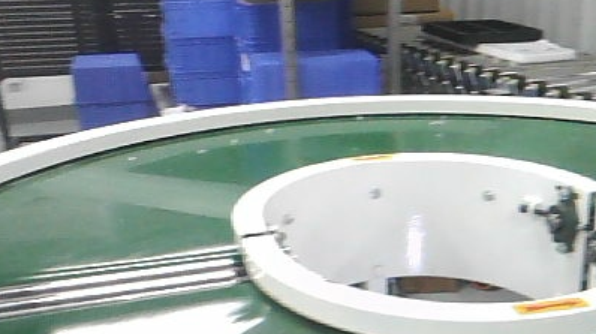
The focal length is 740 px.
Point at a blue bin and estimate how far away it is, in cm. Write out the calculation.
Location: (190, 15)
Edge pixels: (163, 17), (232, 17)
Size in the image = 232 - 163 = 69 px
True size ≈ 32.3 cm
Depth = focal length × true size / size in the image = 740 × 32.3 / 69 = 346.4 cm
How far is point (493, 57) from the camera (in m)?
2.858
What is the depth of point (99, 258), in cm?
101.6
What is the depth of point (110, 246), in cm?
105.8
